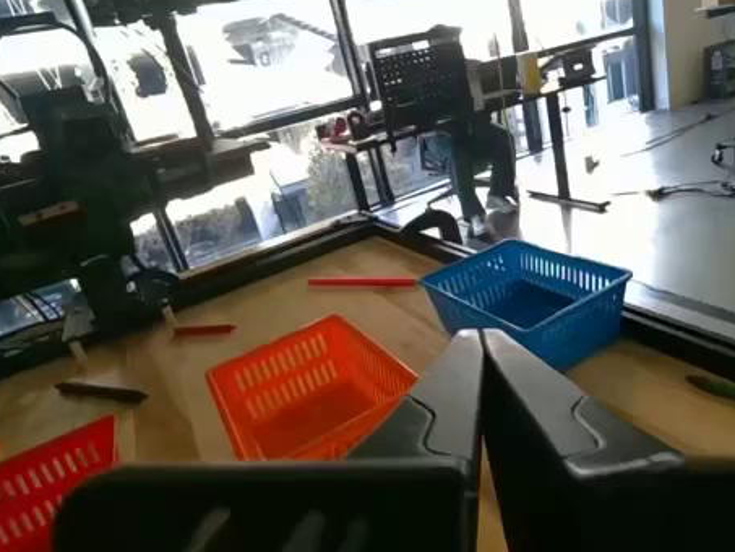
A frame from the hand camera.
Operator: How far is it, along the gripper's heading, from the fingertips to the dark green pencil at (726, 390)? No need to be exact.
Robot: 19 cm or so.
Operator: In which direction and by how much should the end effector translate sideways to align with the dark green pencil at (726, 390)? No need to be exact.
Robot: Just about 18 cm to the right.
